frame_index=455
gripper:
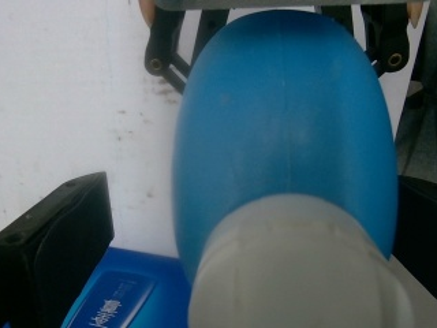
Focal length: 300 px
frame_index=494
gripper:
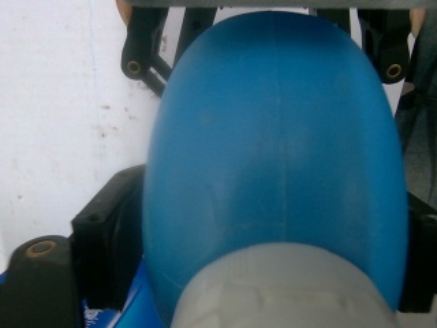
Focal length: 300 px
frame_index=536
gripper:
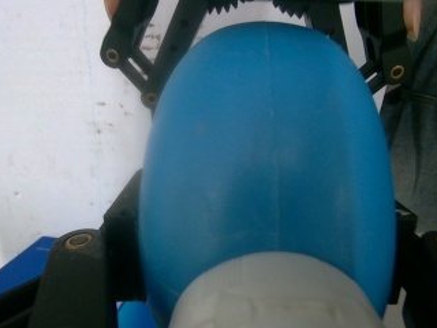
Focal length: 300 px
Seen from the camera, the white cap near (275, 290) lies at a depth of 2.0 inches.
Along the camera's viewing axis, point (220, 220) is 2.6 inches out.
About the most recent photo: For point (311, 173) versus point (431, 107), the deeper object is point (431, 107).
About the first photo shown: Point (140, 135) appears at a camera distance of 13.3 inches.
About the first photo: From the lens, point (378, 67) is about 4.0 inches away.
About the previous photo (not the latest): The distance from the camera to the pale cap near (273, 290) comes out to 2.0 inches.
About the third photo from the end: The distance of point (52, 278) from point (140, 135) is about 10.7 inches.
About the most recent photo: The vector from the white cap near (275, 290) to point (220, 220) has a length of 0.8 inches.
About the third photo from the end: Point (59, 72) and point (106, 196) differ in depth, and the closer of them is point (106, 196).
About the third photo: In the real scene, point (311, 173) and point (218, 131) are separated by 0.9 inches, point to point.
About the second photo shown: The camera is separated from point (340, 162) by 2.4 inches.
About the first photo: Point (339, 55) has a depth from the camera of 2.6 inches.
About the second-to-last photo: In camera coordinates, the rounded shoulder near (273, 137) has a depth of 2.4 inches.
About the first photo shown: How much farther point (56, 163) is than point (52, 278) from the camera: 11.5 inches.
